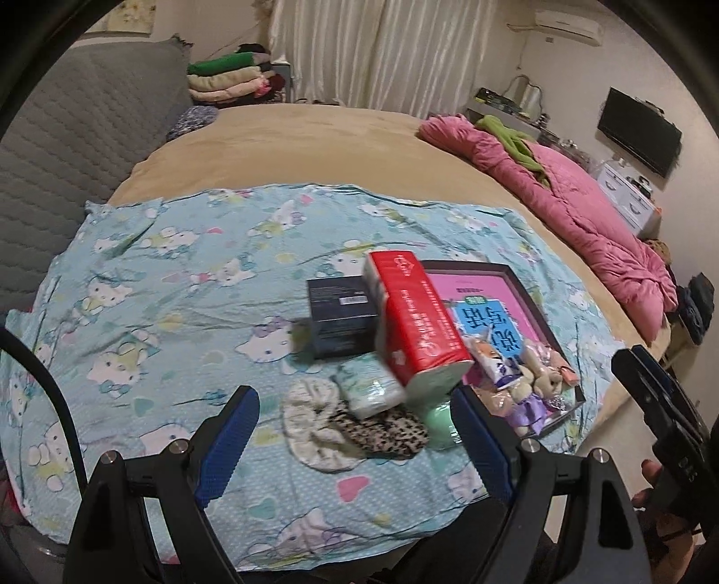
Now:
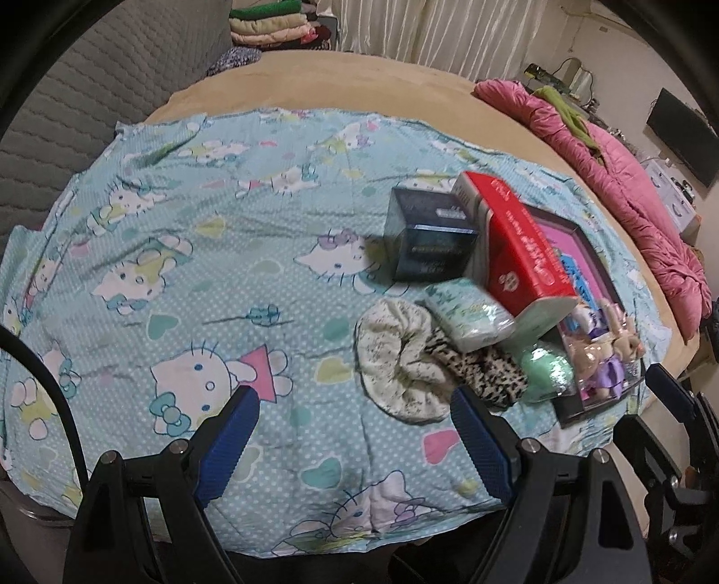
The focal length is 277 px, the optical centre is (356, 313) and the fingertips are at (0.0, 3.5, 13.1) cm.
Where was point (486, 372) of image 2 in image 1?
[387, 430]
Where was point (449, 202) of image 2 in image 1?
[356, 285]
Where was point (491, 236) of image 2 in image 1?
[387, 316]
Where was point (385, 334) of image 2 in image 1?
[302, 407]
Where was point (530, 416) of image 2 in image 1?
[439, 460]
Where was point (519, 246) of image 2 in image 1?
[408, 324]
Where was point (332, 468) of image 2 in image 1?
[269, 505]
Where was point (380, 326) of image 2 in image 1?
[297, 401]
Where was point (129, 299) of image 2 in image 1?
[116, 385]
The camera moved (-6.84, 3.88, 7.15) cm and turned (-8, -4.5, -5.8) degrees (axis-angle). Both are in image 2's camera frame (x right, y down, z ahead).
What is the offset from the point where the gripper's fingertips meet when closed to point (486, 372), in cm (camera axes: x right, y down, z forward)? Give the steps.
Same point in image 1: (387, 430)
Lens distortion: too large to triangulate
Depth ~ 21.9 cm
Right of the camera ~ 11.3 cm
Down from the camera ~ 5.1 cm
Offset = (right, down, depth) - fingertips = (11.3, 5.1, 21.9) - (0.0, 3.5, 13.1) = (11.3, 1.6, 8.8) cm
Between the fingers? no
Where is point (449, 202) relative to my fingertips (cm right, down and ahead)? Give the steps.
Same point in image 1: (356, 285)
Lens distortion: too large to triangulate
Depth ~ 26.6 cm
Right of the camera ~ 9.9 cm
Down from the camera ~ -11.9 cm
Offset = (right, down, depth) - fingertips = (9.9, -11.9, 26.6) - (0.0, 3.5, 13.1) = (9.9, -15.4, 13.5) cm
Between the fingers? no
